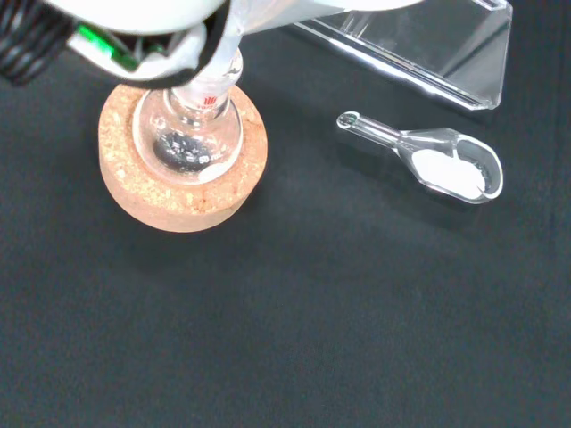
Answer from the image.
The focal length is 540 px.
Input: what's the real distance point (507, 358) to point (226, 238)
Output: 6.8in
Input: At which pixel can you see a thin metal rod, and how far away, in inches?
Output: No thin metal rod visible
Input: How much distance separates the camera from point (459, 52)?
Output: 14.6in
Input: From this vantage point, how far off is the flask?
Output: 9.6in
